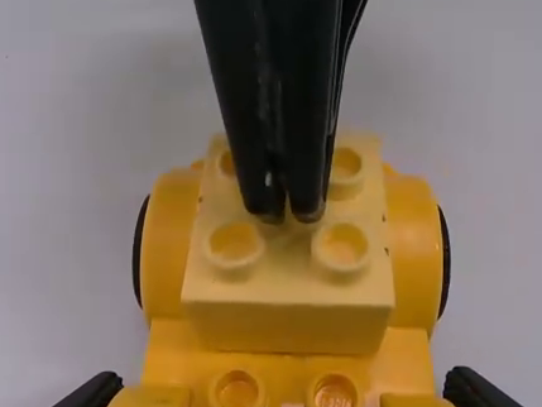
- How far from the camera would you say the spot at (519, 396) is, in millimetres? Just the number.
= 100
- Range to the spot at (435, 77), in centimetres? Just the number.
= 16.2
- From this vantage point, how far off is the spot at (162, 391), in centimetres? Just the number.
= 7.6
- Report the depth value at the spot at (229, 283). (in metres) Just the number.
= 0.073
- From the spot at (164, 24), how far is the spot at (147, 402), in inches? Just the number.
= 5.7
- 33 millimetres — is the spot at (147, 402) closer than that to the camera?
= no
